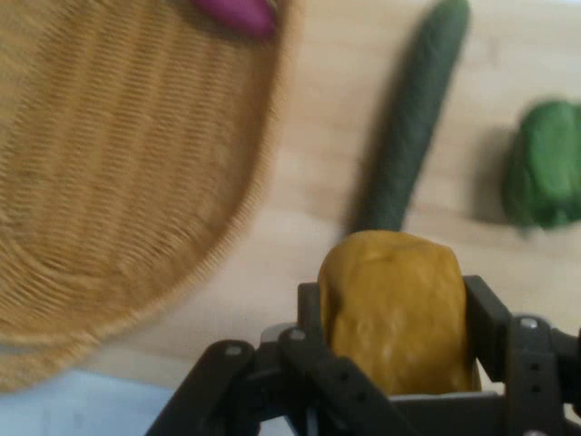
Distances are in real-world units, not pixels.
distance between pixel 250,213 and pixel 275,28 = 0.16 metres
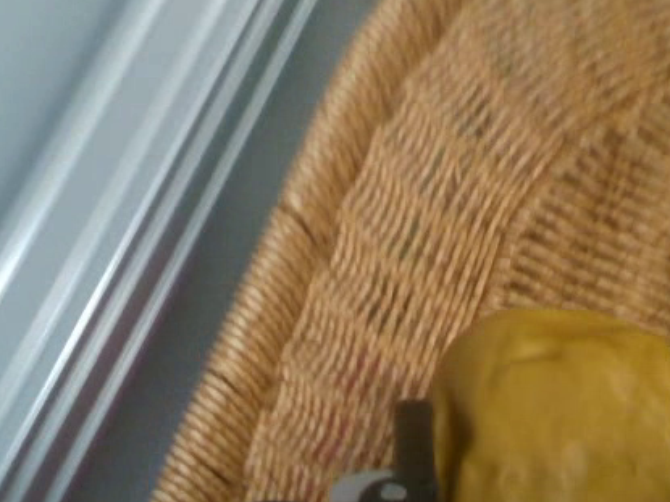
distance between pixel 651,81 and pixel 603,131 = 0.02 metres
